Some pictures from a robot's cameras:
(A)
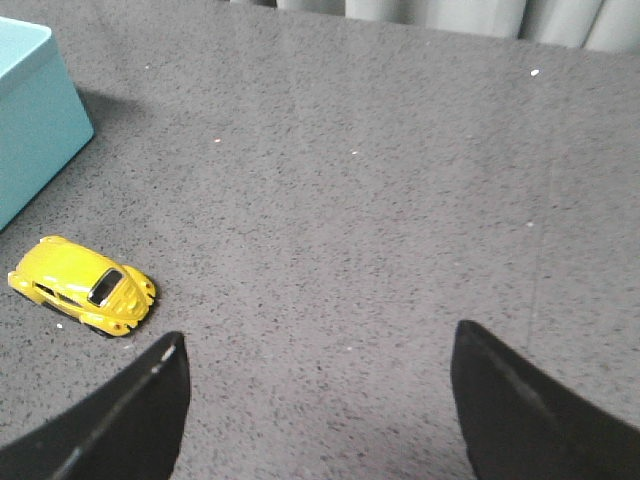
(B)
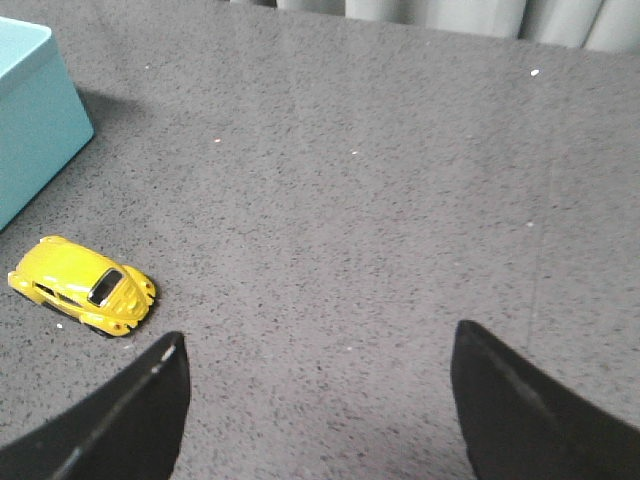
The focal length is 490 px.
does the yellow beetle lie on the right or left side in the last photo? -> left
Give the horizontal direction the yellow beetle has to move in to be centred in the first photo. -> right
